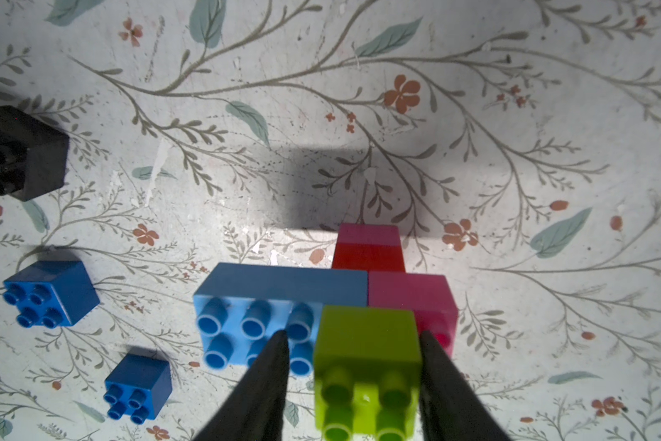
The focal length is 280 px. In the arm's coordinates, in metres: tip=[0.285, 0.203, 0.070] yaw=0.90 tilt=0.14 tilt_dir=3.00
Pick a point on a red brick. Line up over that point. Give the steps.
Red brick: at (367, 257)
Going straight down, the gripper lands at: (357, 345)
Offset right in the picture ~ 0.002 m
Offset up in the picture ~ 0.009 m
Picture right, in the arm's axes = (cos(yaw), sin(yaw)) = (cos(0.90), sin(0.90)) = (0.622, 0.783)
Picture up, in the arm's axes = (-sin(yaw), cos(yaw)) = (-0.783, 0.622)
Move = offset right * picture right + offset up * picture up = 0.002 * (0.622, 0.783) + 0.009 * (-0.783, 0.622) = (-0.006, 0.007) m
New position = tip + move = (0.285, 0.203) + (-0.006, 0.007) = (0.279, 0.210) m
Length of the move = sqrt((-0.006)**2 + 0.007**2) = 0.009 m
Lined up before moving (within 0.02 m)? 0.009 < 0.02, so yes
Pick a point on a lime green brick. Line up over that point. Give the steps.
Lime green brick: at (367, 344)
Going straight down, the gripper lands at: (357, 345)
Offset right in the picture ~ 0.004 m
Offset up in the picture ~ 0.011 m
Picture right, in the arm's axes = (cos(yaw), sin(yaw)) = (cos(0.90), sin(0.90)) = (0.622, 0.783)
Picture up, in the arm's axes = (-sin(yaw), cos(yaw)) = (-0.783, 0.622)
Move = offset right * picture right + offset up * picture up = 0.004 * (0.622, 0.783) + 0.011 * (-0.783, 0.622) = (-0.006, 0.010) m
New position = tip + move = (0.285, 0.203) + (-0.006, 0.010) = (0.279, 0.213) m
Length of the move = sqrt((-0.006)**2 + 0.010**2) = 0.012 m
Lined up before moving (within 0.02 m)? 0.012 < 0.02, so yes
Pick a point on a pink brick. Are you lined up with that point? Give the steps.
Pink brick: at (412, 296)
Going straight down, the gripper lands at: (357, 345)
Offset right in the picture ~ 0.020 m
Offset up in the picture ~ 0.008 m
Picture right, in the arm's axes = (cos(yaw), sin(yaw)) = (cos(0.90), sin(0.90)) = (0.622, 0.783)
Picture up, in the arm's axes = (-sin(yaw), cos(yaw)) = (-0.783, 0.622)
Move = offset right * picture right + offset up * picture up = 0.020 * (0.622, 0.783) + 0.008 * (-0.783, 0.622) = (0.006, 0.021) m
New position = tip + move = (0.285, 0.203) + (0.006, 0.021) = (0.291, 0.224) m
Length of the move = sqrt(0.006**2 + 0.021**2) = 0.022 m
Lined up (within 0.02 m)? 0.022 >= 0.02, so no
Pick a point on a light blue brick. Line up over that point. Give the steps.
Light blue brick: at (249, 326)
Going straight down, the gripper lands at: (357, 345)
Offset right in the picture ~ -0.039 m
Offset up in the picture ~ 0.001 m
Picture right, in the arm's axes = (cos(yaw), sin(yaw)) = (cos(0.90), sin(0.90)) = (0.622, 0.783)
Picture up, in the arm's axes = (-sin(yaw), cos(yaw)) = (-0.783, 0.622)
Move = offset right * picture right + offset up * picture up = -0.039 * (0.622, 0.783) + 0.001 * (-0.783, 0.622) = (-0.025, -0.030) m
New position = tip + move = (0.285, 0.203) + (-0.025, -0.030) = (0.260, 0.173) m
Length of the move = sqrt((-0.025)**2 + (-0.030)**2) = 0.039 m
Lined up before moving (within 0.02 m)? 0.039 >= 0.02, so no
